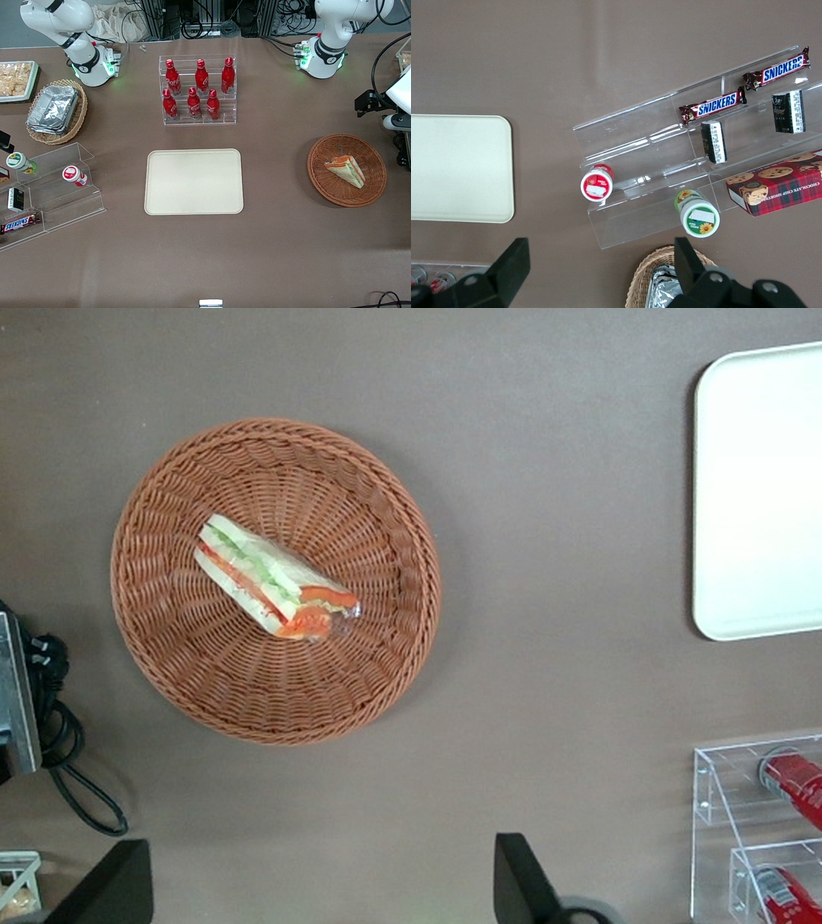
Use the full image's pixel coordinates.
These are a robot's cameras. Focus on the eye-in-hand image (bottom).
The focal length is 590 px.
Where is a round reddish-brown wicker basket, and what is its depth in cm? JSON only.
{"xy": [370, 674], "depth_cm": 57.4}
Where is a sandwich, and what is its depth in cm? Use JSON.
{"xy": [275, 578], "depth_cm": 47.2}
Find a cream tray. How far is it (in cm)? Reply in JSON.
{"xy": [789, 484], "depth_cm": 55.2}
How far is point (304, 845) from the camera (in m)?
0.66
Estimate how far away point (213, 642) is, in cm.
58.2
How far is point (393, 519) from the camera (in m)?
0.53
